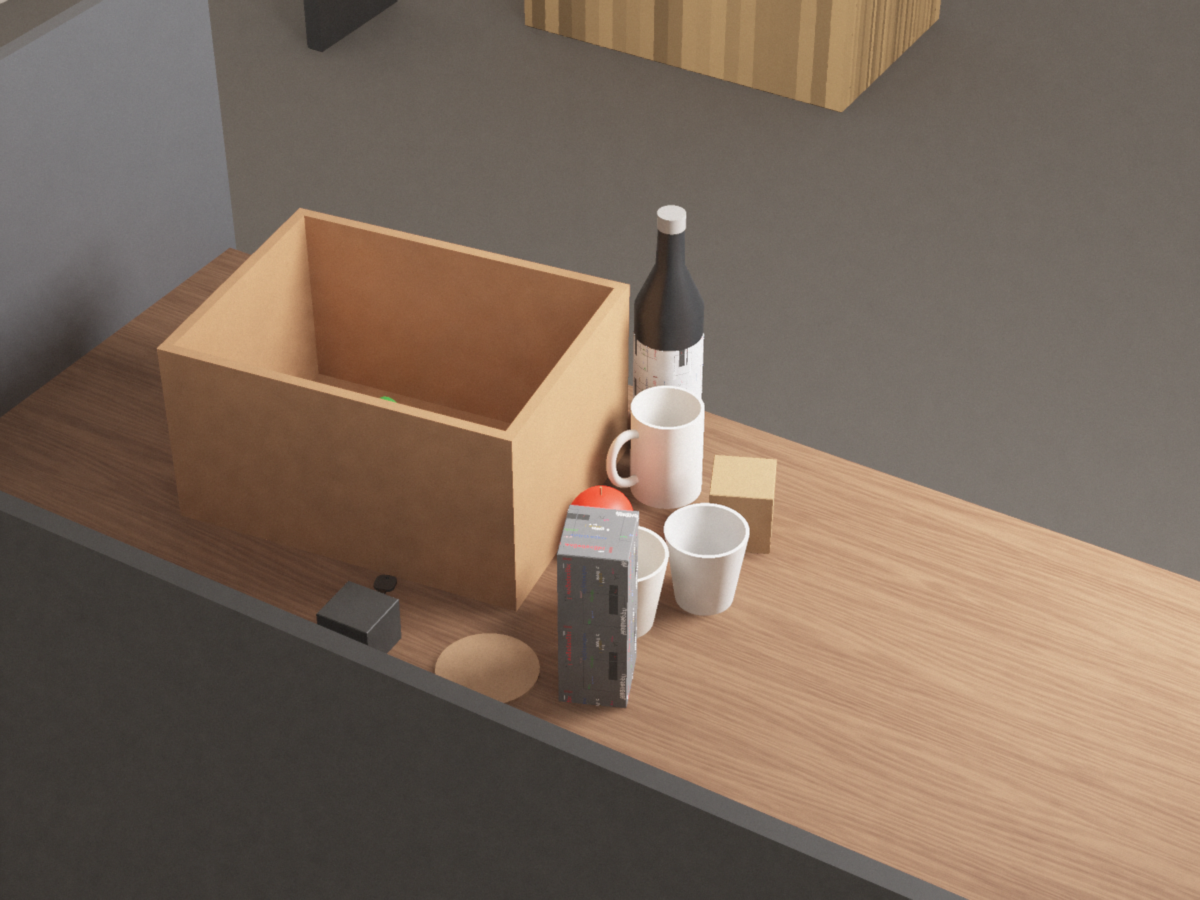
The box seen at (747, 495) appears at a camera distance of 2.31 meters.
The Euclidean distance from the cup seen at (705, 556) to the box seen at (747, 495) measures 0.12 meters.
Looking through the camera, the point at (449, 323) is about 2.48 meters away.
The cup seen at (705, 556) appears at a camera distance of 2.21 meters.
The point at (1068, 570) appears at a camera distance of 2.34 meters.
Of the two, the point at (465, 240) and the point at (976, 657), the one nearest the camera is the point at (976, 657).
